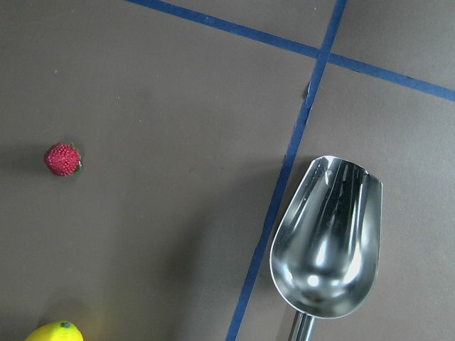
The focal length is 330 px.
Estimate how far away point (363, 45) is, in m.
0.322
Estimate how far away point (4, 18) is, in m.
0.337
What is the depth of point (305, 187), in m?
0.312
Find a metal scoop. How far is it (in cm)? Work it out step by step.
Location: (327, 241)
Endpoints: (320, 317), (331, 156)
Size in the image = sqrt((331 - 320)**2 + (317 - 156)**2) = 161 px
Physical size ~ 14.7 cm
Depth = focal length * physical size / size in the image = 330 * 14.7 / 161 = 30.1 cm
